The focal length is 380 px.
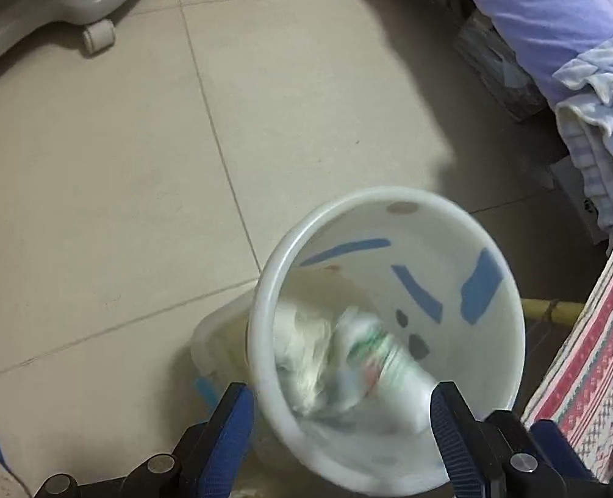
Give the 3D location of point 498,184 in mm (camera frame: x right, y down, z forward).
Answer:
(391, -142, 694)

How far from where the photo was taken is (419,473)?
0.18 metres

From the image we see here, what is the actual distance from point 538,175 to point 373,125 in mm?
441

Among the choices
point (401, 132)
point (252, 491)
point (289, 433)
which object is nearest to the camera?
point (289, 433)

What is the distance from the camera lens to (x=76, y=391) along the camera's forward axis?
0.39 metres

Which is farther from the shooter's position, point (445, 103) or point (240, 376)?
point (445, 103)

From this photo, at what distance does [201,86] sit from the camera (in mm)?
566

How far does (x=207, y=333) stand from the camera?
0.34 meters

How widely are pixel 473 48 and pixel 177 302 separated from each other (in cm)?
83.8

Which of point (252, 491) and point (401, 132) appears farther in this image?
point (401, 132)

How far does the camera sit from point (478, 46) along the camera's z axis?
732mm

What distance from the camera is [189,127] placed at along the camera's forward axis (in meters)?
0.54

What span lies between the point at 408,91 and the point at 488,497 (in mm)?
756

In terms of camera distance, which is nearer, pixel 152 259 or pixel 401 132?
pixel 152 259

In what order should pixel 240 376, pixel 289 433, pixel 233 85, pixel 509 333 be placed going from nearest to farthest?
1. pixel 289 433
2. pixel 509 333
3. pixel 240 376
4. pixel 233 85

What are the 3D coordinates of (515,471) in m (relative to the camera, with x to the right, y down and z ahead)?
(0.044, 0.047, 0.060)

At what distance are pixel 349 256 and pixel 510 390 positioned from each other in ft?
0.59

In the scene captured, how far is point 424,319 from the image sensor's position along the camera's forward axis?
0.32 m

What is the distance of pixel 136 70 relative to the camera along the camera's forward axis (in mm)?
541

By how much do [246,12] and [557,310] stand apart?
76.1 centimetres

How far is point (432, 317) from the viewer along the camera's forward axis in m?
0.31

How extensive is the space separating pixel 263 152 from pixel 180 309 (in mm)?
263

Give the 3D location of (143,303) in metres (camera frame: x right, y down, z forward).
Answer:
(-0.213, 0.065, 0.451)
